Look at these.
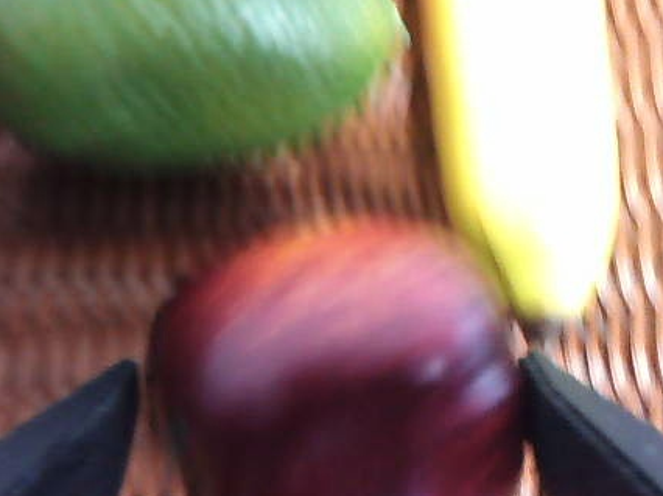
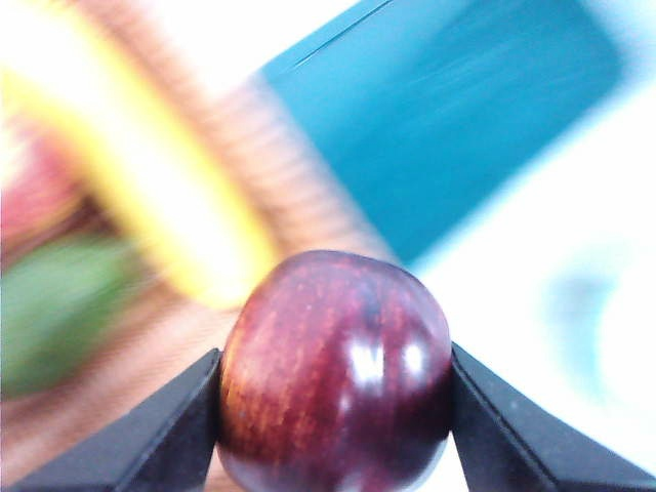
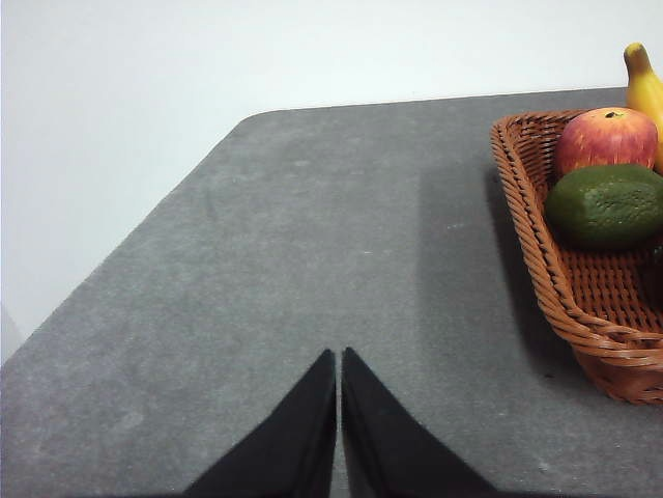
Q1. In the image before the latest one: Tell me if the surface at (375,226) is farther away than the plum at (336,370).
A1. yes

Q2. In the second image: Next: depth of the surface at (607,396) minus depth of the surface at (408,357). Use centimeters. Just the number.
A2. 19.7

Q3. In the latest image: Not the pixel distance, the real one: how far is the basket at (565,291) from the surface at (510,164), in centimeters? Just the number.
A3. 14.8

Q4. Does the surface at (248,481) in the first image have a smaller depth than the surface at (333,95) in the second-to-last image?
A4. yes

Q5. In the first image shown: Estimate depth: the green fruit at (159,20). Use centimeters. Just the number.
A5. 11.0

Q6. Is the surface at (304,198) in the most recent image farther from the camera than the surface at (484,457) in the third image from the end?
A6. yes

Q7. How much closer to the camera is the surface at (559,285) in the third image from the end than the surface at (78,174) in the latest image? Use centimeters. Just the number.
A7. 69.4

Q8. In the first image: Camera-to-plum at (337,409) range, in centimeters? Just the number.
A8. 10.1

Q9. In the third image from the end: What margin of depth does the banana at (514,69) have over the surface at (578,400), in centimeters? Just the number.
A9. 4.3

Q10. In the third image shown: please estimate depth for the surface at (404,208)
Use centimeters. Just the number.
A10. 42.8

